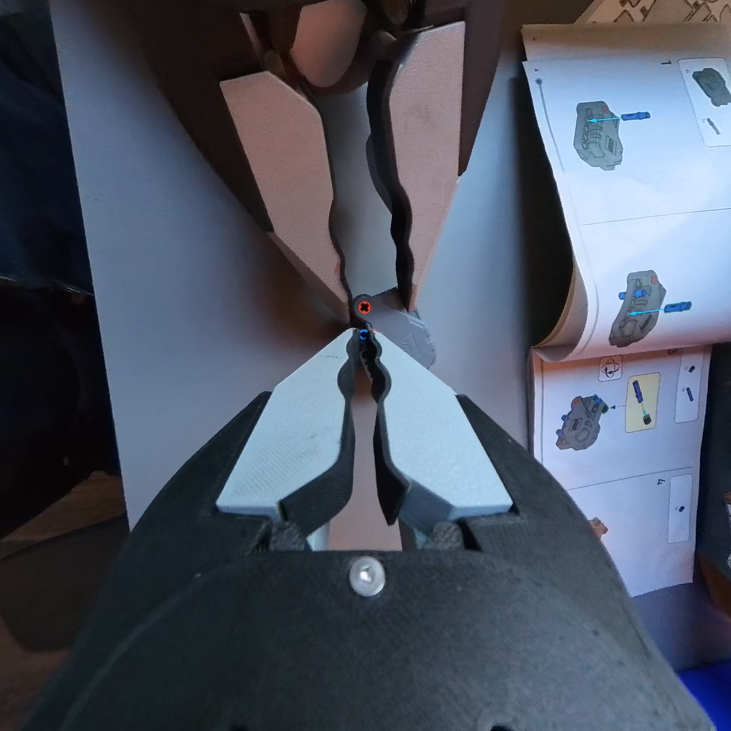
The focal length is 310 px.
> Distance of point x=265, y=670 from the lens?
4.0 centimetres or so.
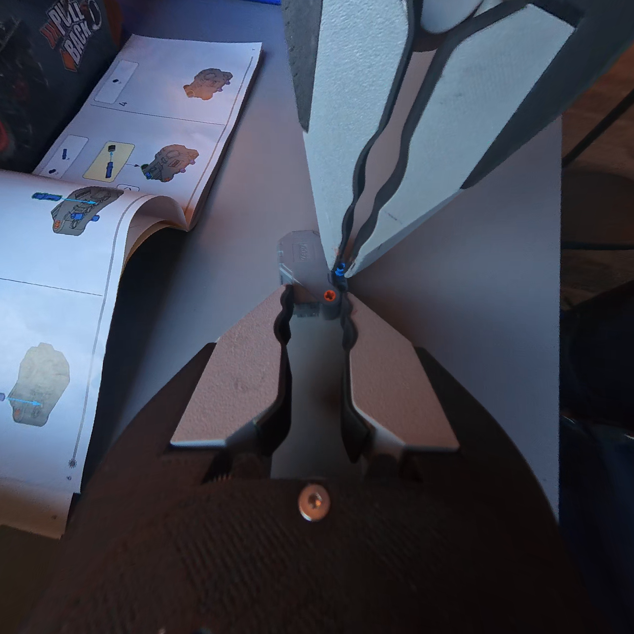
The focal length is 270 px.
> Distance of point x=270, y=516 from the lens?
4.8 centimetres or so.
